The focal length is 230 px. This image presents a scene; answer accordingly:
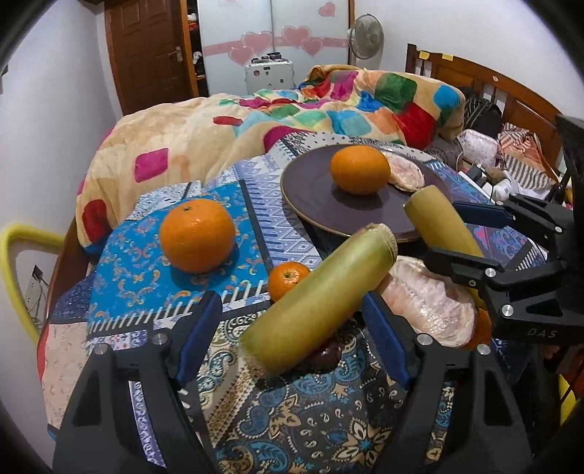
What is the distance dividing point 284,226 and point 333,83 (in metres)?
0.896

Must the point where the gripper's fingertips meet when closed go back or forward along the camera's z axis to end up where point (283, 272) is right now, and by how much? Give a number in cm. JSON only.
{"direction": "forward", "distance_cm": 1.9}

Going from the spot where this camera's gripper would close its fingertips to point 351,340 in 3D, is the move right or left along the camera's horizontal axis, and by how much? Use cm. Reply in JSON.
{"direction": "right", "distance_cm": 3.9}

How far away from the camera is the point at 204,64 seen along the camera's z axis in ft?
4.472

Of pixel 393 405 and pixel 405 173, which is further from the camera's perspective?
pixel 405 173

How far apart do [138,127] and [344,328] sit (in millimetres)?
688

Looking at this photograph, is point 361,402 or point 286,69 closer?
point 361,402

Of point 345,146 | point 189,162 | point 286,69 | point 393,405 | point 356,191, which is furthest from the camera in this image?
point 286,69

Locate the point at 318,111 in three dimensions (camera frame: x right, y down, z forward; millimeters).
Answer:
(70, -338, 541)

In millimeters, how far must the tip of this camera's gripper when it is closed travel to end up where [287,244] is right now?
73

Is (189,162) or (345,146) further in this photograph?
(189,162)

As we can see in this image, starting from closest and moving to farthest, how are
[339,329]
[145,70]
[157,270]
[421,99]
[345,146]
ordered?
[339,329] → [157,270] → [345,146] → [421,99] → [145,70]

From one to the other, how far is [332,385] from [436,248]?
107mm

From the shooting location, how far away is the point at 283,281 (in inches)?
5.69

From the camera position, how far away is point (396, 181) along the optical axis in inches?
9.31

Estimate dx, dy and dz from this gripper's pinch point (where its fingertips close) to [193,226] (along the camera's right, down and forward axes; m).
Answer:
(-0.074, -0.041, 0.025)

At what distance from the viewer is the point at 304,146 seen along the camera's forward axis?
390mm

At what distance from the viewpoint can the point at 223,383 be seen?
0.116 meters

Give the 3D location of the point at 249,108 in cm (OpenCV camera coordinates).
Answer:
(-15.2, -44.3, 68.6)

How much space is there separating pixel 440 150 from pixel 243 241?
0.721 m

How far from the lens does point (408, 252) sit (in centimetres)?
17.9

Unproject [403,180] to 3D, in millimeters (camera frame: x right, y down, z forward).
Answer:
(128, -64, 233)

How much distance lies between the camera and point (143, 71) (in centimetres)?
147.5

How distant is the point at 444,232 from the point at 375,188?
9.6cm

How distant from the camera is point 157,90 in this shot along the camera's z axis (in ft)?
5.583

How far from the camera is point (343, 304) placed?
0.371 feet

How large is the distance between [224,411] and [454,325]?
0.480ft
